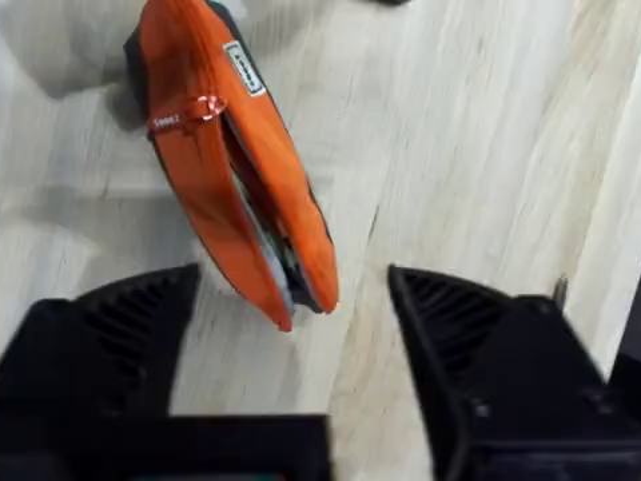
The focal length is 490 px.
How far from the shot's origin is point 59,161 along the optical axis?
324 mm

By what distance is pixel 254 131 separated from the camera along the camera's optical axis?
28.2cm

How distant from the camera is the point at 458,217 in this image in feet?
1.456

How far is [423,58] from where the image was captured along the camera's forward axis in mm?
406

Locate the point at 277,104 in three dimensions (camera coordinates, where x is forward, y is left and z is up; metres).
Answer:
(0.369, 0.033, 0.103)

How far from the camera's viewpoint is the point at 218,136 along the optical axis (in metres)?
0.262

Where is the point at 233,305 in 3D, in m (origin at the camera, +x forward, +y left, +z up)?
(0.384, 0.070, -0.051)

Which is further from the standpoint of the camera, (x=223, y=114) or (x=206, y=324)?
(x=206, y=324)

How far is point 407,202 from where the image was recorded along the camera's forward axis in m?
0.423

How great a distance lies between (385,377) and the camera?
0.446 meters

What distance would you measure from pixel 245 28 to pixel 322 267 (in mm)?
184

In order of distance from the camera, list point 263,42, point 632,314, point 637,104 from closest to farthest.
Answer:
point 263,42 < point 637,104 < point 632,314

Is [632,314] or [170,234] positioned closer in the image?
[170,234]

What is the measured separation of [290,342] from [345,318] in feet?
0.169

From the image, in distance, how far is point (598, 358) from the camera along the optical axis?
0.536m

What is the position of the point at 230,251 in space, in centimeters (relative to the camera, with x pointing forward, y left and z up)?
(31.0, 5.8, -0.7)

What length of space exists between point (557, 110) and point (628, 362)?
124.9cm

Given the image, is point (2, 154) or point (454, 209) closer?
point (2, 154)

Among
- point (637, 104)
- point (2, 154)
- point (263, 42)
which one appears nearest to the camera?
point (2, 154)

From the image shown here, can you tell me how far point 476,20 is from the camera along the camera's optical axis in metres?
0.417

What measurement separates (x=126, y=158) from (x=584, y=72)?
0.413 m

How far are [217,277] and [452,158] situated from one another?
22.5 centimetres

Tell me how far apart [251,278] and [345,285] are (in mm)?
120
